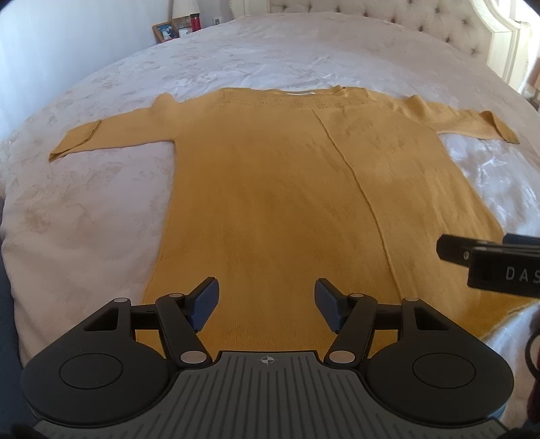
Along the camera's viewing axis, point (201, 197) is 10 in out.
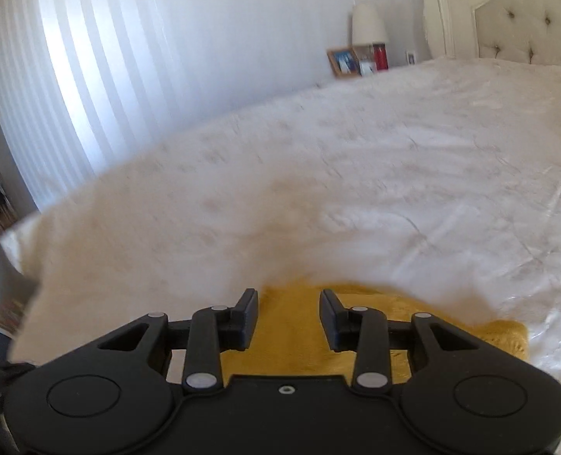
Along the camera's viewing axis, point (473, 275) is 9 in out.
